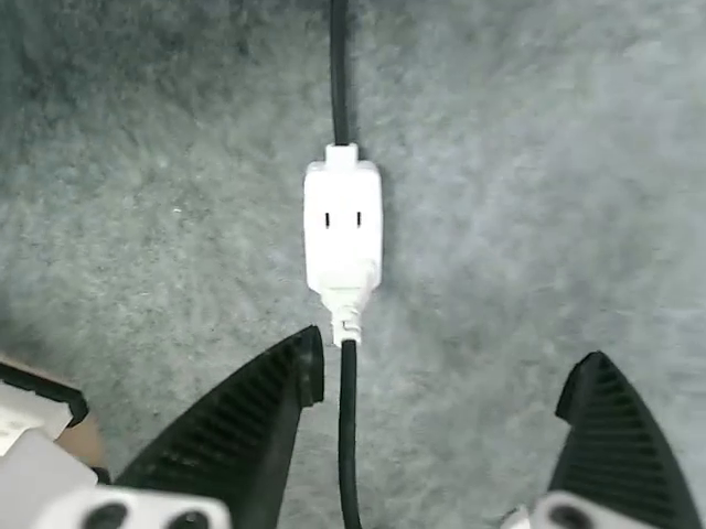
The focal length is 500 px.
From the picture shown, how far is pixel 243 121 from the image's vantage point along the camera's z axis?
20.2 centimetres

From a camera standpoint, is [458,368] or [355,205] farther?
[458,368]

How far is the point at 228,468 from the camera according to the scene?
0.285 ft

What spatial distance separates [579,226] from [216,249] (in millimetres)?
170

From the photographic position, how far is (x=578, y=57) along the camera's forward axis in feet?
0.690

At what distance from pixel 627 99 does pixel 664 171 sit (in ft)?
0.134

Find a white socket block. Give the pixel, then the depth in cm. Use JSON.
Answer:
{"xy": [343, 226], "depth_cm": 20.4}

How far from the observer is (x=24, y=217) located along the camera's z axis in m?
0.209

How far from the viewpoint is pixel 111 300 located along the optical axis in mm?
231

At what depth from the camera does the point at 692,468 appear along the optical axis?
1.037 feet

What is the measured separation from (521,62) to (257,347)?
177 millimetres

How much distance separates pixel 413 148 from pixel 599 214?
0.318ft

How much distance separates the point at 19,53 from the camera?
0.610 ft

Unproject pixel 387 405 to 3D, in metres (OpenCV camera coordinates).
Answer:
(0.021, 0.079, 0.270)

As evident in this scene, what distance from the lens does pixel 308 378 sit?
0.120m

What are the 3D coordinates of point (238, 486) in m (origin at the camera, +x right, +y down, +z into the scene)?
(-0.018, 0.038, 0.084)

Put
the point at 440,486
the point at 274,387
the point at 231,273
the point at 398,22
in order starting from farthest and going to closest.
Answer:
1. the point at 440,486
2. the point at 231,273
3. the point at 398,22
4. the point at 274,387

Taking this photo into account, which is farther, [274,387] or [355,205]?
[355,205]
